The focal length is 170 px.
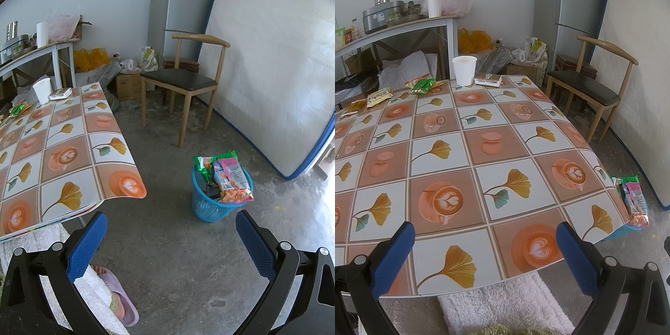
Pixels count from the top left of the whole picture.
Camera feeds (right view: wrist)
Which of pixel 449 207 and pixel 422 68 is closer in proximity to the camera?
pixel 449 207

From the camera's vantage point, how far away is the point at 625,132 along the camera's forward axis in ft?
3.766

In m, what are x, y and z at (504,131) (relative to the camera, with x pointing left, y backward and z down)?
(-0.005, -0.336, -0.070)

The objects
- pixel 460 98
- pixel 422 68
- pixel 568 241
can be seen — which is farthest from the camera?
pixel 422 68

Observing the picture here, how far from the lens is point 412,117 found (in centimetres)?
35.7

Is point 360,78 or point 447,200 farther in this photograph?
point 360,78

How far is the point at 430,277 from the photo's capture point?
0.490ft

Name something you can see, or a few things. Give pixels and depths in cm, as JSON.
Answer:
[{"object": "flat box", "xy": [488, 79], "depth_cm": 47.9}, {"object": "table", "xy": [438, 156], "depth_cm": 27.6}, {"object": "smaller orange wrapper", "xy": [357, 106], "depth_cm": 39.0}, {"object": "yellow snack packet", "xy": [379, 97], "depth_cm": 40.4}, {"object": "green wrapper", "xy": [422, 86], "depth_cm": 41.7}, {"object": "white paper cup", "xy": [464, 70], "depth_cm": 44.7}]

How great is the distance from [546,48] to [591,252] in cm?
200.0

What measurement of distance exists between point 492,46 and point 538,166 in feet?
5.871

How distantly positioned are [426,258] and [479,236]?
0.224 feet

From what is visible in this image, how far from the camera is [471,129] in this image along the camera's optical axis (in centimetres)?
33.2

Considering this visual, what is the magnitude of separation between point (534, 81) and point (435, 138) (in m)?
1.482

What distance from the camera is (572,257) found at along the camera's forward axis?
81 mm

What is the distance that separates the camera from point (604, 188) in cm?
26.1

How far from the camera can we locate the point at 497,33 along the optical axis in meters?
1.621

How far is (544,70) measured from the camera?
5.243 ft

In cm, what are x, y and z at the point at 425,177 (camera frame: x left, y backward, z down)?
(11.6, -24.3, 1.5)
